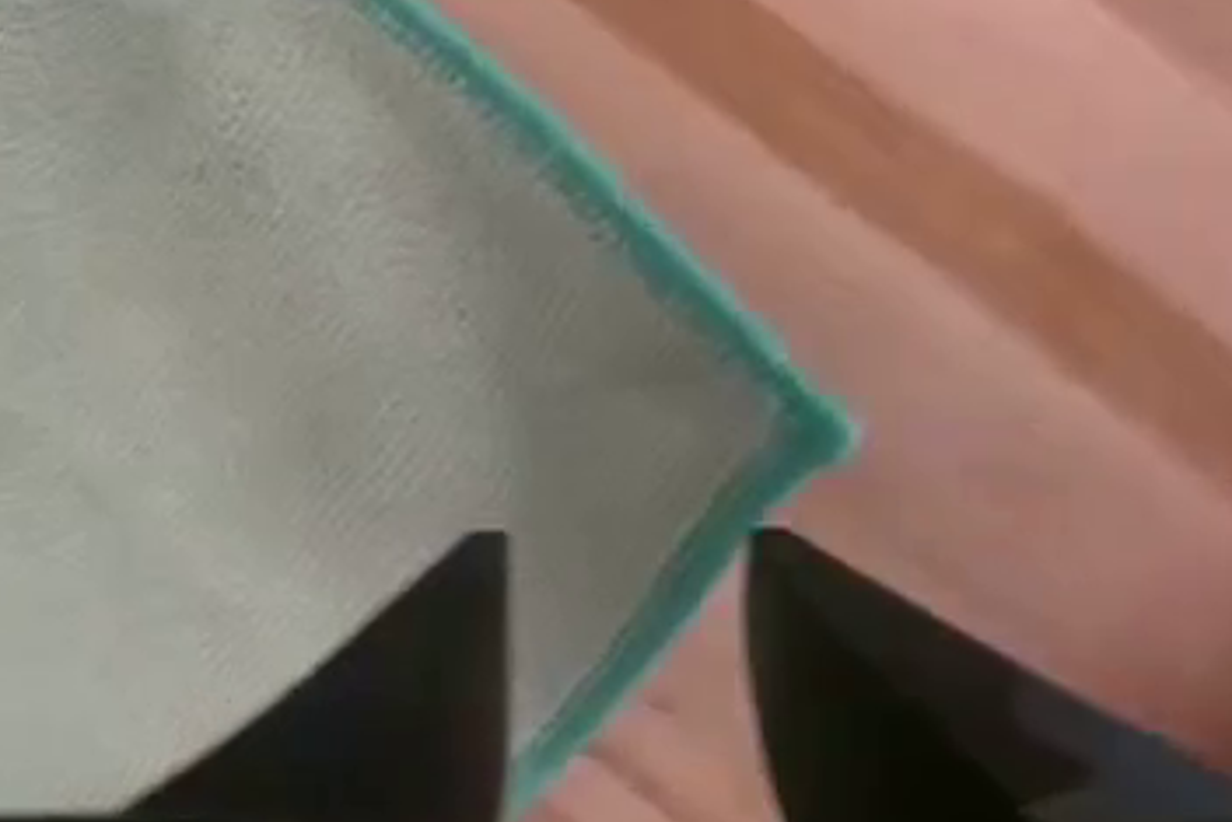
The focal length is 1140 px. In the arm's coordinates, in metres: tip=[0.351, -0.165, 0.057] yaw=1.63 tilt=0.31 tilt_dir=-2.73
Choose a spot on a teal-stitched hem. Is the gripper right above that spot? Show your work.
Teal-stitched hem: at (810, 438)
Going straight down, the gripper lands at: (650, 479)
Gap right in the image ≈ 0.023 m
Gap up in the image ≈ 0.007 m
Image right, in the arm's axes = (cos(yaw), sin(yaw)) = (cos(1.63), sin(1.63)) = (-0.059, 0.998)
Image up, in the arm's axes = (-sin(yaw), cos(yaw)) = (-0.998, -0.059)
Move = gap right · image right + gap up · image up = 0.023 · (-0.059, 0.998) + 0.007 · (-0.998, -0.059) = (-0.008, 0.023) m
New position = tip + move = (0.351, -0.165) + (-0.008, 0.023) = (0.343, -0.142) m
Distance to move = √((-0.008)² + 0.023²) = 0.024 m
Lined up (within 0.02 m)? 0.024 ≥ 0.02, so no
